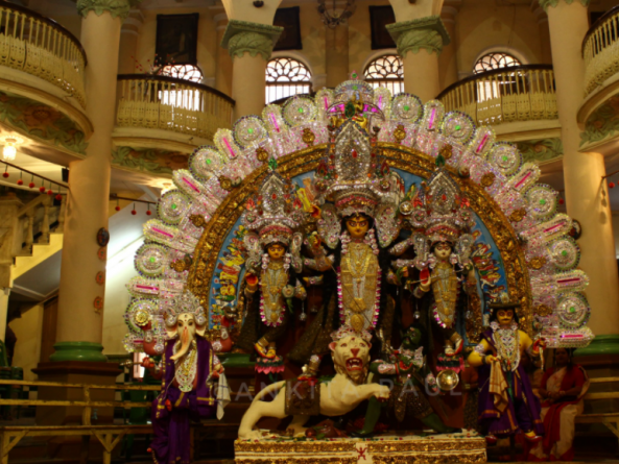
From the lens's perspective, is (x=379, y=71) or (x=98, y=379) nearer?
(x=98, y=379)

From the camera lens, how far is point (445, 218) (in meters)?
5.86

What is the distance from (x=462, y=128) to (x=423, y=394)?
100.0 inches

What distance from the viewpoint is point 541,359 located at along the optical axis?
565cm

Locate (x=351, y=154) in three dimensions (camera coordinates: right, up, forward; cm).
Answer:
(37, 69, 607)

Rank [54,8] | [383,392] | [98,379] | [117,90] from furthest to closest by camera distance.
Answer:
[54,8]
[117,90]
[98,379]
[383,392]

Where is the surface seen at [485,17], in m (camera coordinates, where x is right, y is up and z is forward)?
(4.19, 5.11, 16.08)

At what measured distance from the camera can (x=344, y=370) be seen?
5477 mm

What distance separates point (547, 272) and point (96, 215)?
7.38m

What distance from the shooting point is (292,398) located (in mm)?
5480

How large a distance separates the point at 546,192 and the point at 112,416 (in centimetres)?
698

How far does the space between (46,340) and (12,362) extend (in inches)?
35.8

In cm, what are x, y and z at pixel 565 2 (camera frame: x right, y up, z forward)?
(417, 375, 1097)

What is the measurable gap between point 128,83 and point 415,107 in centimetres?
715

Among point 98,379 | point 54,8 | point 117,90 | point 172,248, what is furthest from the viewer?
point 54,8

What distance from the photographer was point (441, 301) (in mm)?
5803

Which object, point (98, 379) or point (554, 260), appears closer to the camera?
point (554, 260)

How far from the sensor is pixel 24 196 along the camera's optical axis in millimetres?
15202

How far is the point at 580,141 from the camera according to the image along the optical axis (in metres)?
10.5

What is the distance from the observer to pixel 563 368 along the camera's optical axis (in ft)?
25.3

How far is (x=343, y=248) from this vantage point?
19.8 feet

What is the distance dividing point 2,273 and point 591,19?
13.3 m

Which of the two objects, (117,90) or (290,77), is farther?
(290,77)
